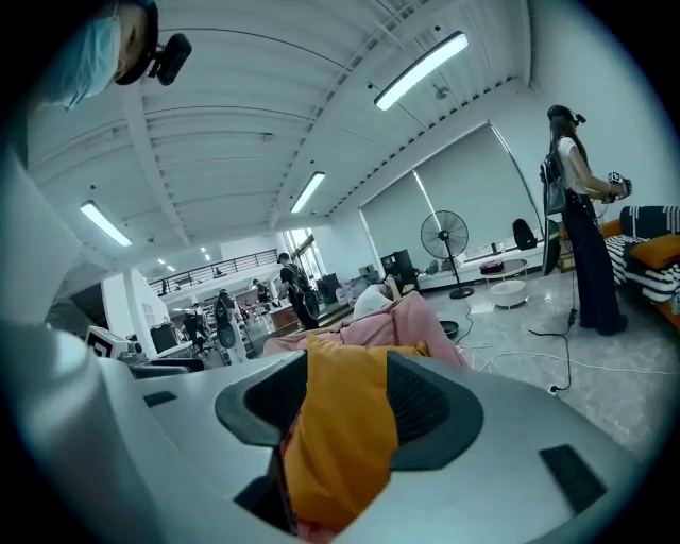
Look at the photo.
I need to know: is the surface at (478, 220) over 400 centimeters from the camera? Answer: nope
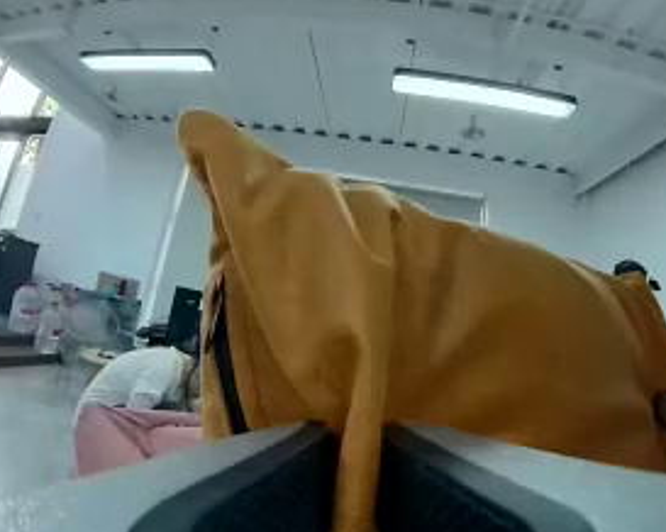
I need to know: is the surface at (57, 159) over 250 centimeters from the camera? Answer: yep
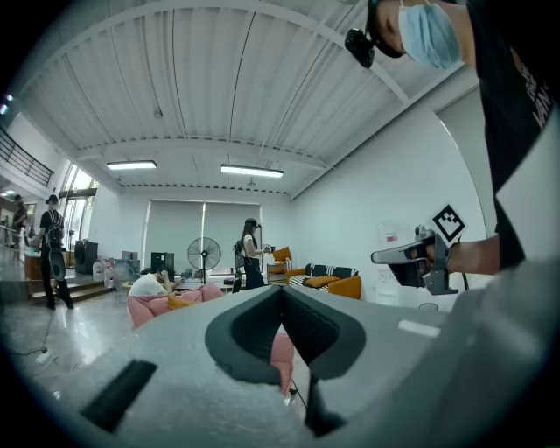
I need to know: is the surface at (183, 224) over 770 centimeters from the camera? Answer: nope
